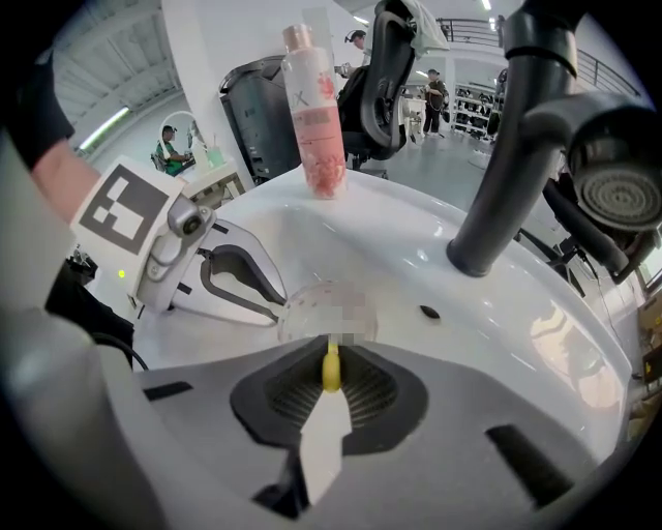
Q1. I'd like the distance from the camera to the spot at pixel <216, 255>.
A1. 12.7 centimeters.

Q2. Point to the brush handle.
A2. <330, 369>

Q3. Please tell me the depth of the cup as seen from the camera.
A3. 15.7 centimeters.

